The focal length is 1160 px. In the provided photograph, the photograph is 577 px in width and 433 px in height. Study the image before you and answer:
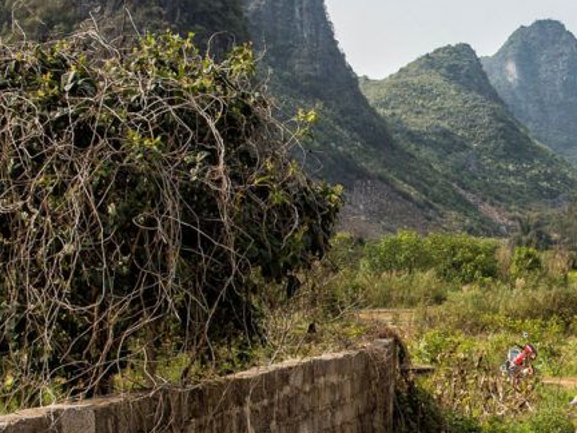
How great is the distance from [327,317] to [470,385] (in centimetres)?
639

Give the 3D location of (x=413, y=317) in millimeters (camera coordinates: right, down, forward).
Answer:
(3091, 2507, 28687)

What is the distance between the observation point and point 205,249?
7156mm

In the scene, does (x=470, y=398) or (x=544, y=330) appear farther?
(x=544, y=330)

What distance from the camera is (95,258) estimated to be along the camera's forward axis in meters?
6.73

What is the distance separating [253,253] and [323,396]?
107 inches

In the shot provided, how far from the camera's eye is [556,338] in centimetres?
2876

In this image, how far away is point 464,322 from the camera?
30.1m

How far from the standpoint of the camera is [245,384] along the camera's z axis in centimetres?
790

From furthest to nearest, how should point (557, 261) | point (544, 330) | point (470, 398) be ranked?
point (557, 261), point (544, 330), point (470, 398)

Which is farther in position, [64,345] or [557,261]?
[557,261]

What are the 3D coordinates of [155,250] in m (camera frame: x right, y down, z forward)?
(-0.75, 0.20, 6.82)

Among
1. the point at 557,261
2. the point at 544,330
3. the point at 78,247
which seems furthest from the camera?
the point at 557,261

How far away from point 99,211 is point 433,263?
3870cm

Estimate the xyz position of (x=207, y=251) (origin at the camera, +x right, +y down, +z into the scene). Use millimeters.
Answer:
(-477, 215, 7149)

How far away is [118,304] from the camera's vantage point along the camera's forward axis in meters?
6.72

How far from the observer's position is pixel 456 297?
34.5m

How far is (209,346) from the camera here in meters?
7.28

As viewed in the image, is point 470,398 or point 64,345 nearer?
point 64,345

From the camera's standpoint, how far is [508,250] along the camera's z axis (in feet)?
157

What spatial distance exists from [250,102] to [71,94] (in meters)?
1.13

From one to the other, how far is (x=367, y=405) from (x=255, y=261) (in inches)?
157

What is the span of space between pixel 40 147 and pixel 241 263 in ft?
4.50
